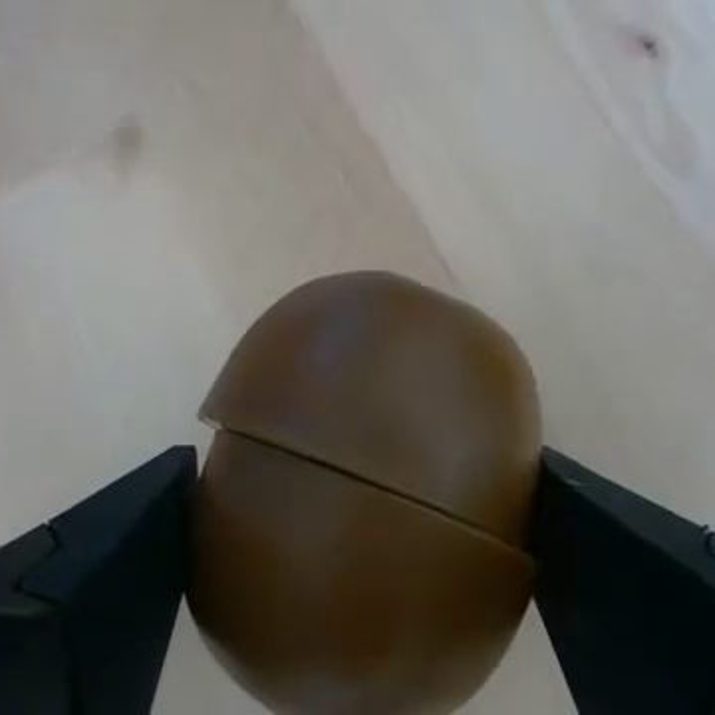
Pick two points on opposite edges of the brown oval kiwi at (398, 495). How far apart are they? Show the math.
Physical span ≈ 4.8 cm
Opposite edges: (198, 486), (533, 502)
Apparent span = sqrt((533 - 198)^2 + (502 - 486)^2) = 335 px
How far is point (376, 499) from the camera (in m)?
0.08
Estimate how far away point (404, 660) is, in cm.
8.4
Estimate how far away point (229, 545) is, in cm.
8.9
